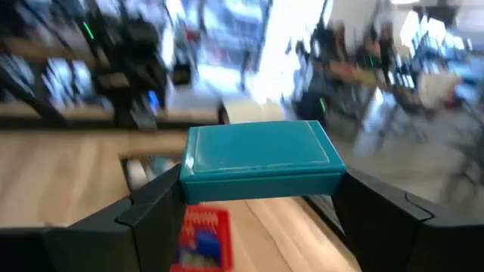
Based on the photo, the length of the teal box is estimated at 6cm.
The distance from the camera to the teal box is 10cm.
